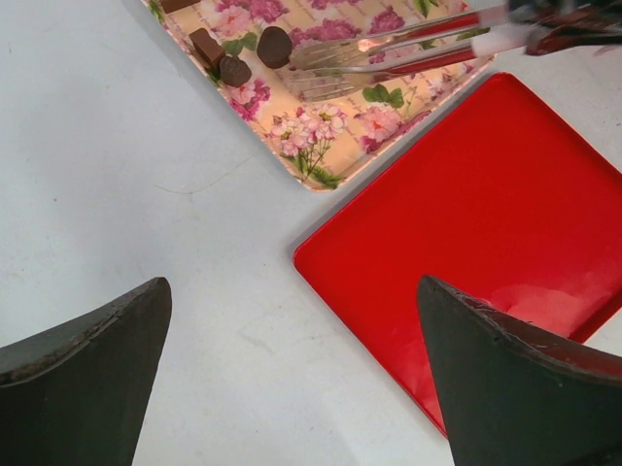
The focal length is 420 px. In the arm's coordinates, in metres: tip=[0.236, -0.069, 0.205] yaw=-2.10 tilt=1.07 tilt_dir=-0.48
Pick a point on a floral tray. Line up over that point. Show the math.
Floral tray: pixel (326, 138)
Spot straight below the gripper: (317, 300)
Offset right in the image: about 0.009 m
Offset up in the image: about 0.140 m
Image right, in the arm's axes = (cos(yaw), sin(yaw)) = (cos(-2.10), sin(-2.10)) = (-0.505, -0.863)
Image up, in the arm's axes = (-sin(yaw), cos(yaw)) = (0.863, -0.505)
Move = offset right * image right + offset up * image up = 0.009 * (-0.505, -0.863) + 0.140 * (0.863, -0.505) = (0.116, -0.078) m
New position = tip + move = (0.236, -0.069) + (0.116, -0.078) = (0.352, -0.147) m
Distance to move = sqrt(0.116^2 + (-0.078)^2) = 0.140 m
Already lined up (within 0.02 m)? 0.140 >= 0.02, so no
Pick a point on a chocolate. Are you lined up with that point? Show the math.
Chocolate: pixel (274, 48)
Spot straight below the gripper: (317, 300)
Offset right in the image: about -0.034 m
Offset up in the image: about 0.215 m
Image right, in the arm's axes = (cos(yaw), sin(yaw)) = (cos(-2.10), sin(-2.10)) = (-0.505, -0.863)
Image up, in the arm's axes = (-sin(yaw), cos(yaw)) = (0.863, -0.505)
Move = offset right * image right + offset up * image up = -0.034 * (-0.505, -0.863) + 0.215 * (0.863, -0.505) = (0.203, -0.079) m
New position = tip + move = (0.236, -0.069) + (0.203, -0.079) = (0.439, -0.148) m
Distance to move = sqrt(0.203^2 + (-0.079)^2) = 0.218 m
Lined up (within 0.02 m)? 0.218 >= 0.02, so no
